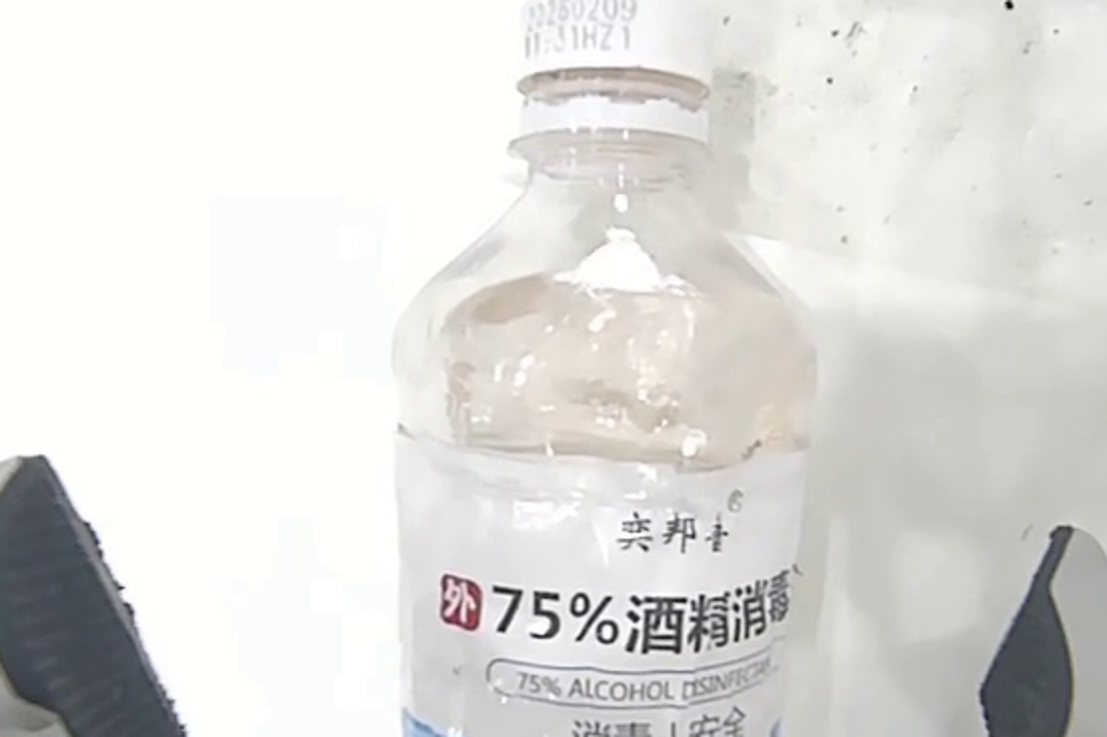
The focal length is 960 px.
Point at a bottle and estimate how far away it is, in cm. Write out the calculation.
Position in the image: (603, 383)
Edge pixels: (401, 550), (795, 550)
Span in pixels = 795 − 401 = 394 px
Physical span ≈ 5.8 cm
Distance from the camera = focal length × physical span / span in pixels = 960 × 5.8 / 394 = 14.1 cm
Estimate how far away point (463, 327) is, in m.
0.14
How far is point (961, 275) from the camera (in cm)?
16.7
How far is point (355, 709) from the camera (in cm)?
21.4
